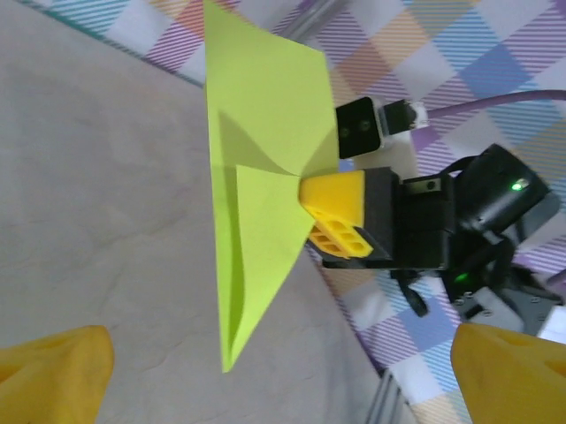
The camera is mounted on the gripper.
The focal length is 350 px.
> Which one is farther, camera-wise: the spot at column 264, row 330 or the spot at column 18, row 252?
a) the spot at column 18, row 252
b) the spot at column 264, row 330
b)
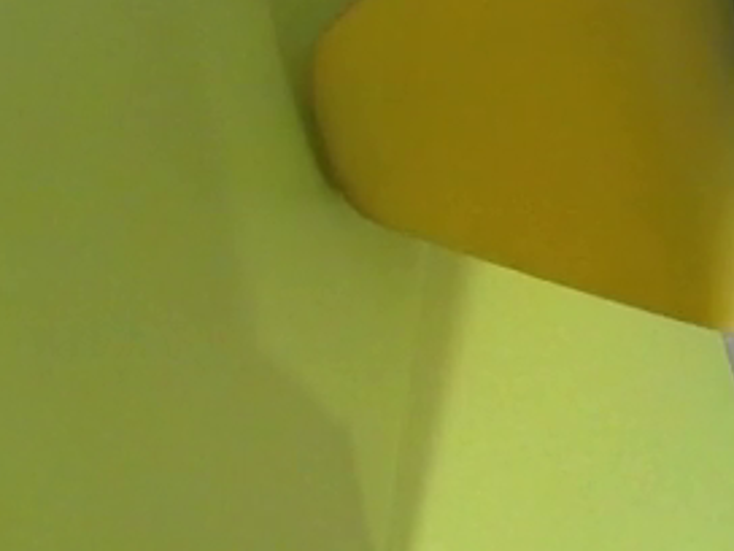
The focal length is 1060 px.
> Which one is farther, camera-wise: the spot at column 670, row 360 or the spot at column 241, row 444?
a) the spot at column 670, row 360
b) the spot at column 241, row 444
a)
